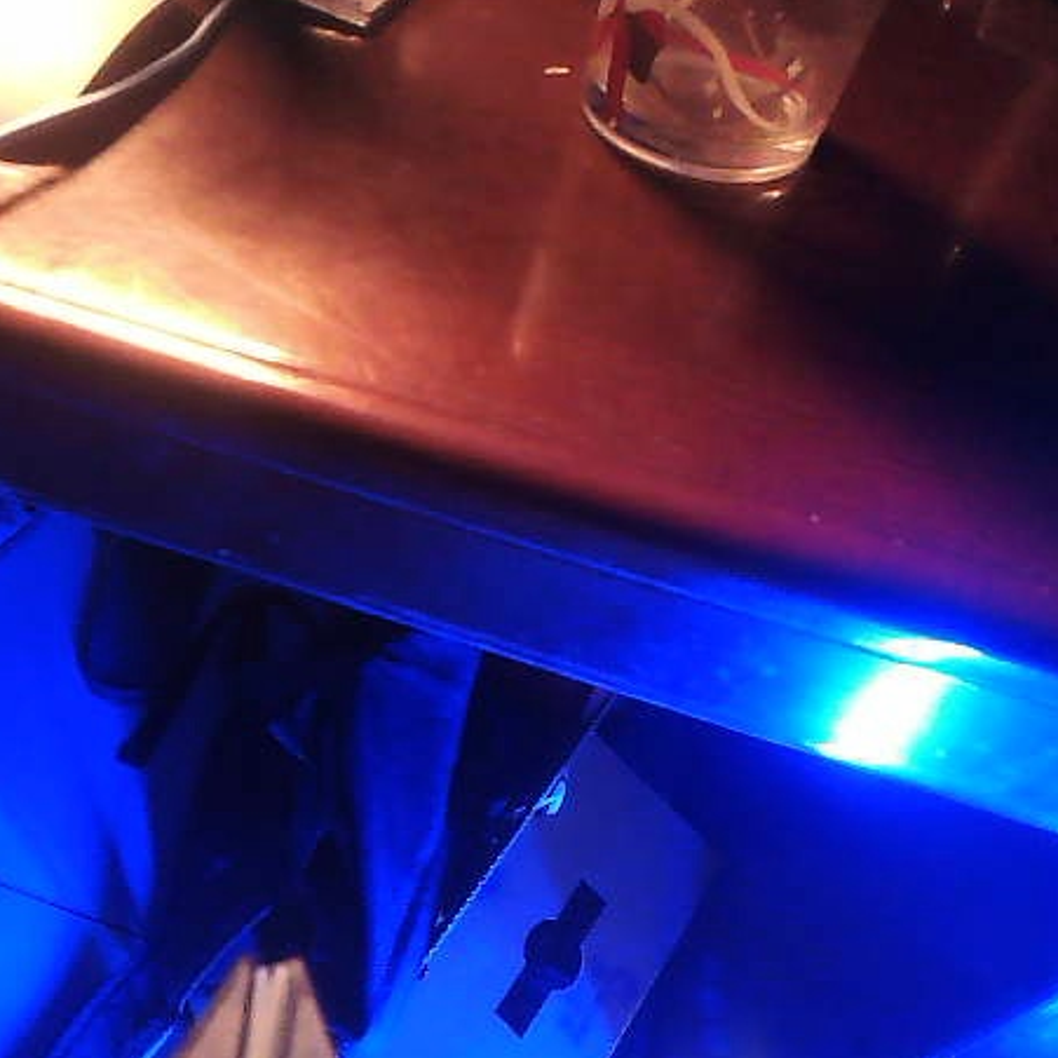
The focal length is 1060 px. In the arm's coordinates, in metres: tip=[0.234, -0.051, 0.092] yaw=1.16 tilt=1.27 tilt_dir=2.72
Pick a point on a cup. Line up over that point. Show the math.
Cup: at (716, 80)
Spot straight below the gripper: below the image
Offset right in the image ≈ 0.100 m
Offset up in the image ≈ 0.259 m
Image right, in the arm's axes = (cos(yaw), sin(yaw)) = (cos(1.16), sin(1.16)) = (0.399, 0.917)
Image up, in the arm's axes = (-sin(yaw), cos(yaw)) = (-0.917, 0.399)
Move = offset right × image right + offset up × image up = 0.100 × (0.399, 0.917) + 0.259 × (-0.917, 0.399) = (-0.198, 0.195) m
Target = tip + move = (0.234, -0.051) + (-0.198, 0.195) = (0.036, 0.144) m
Length of the move = √((-0.198)² + 0.195²) = 0.278 m
Lined up to begin with (within 0.02 m)? 0.278 ≥ 0.02, so no
